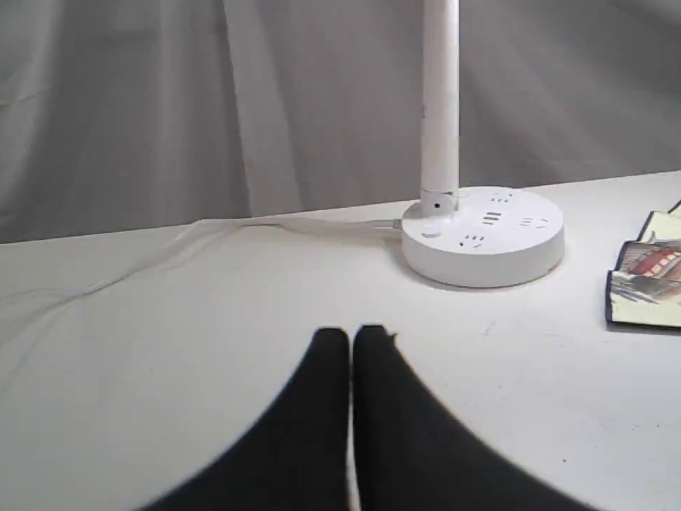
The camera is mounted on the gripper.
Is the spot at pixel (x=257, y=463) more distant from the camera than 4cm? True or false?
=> True.
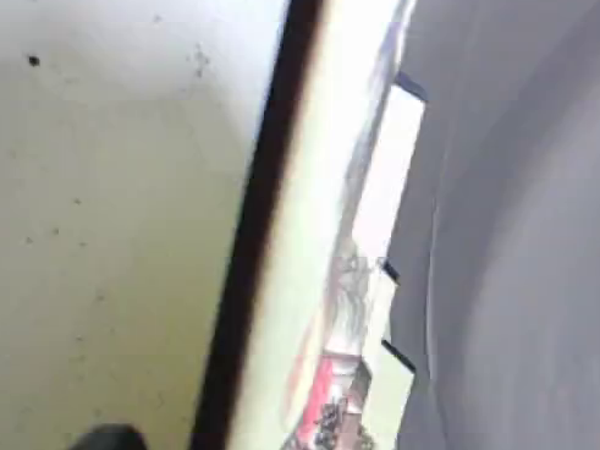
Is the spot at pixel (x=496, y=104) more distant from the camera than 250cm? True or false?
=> False.
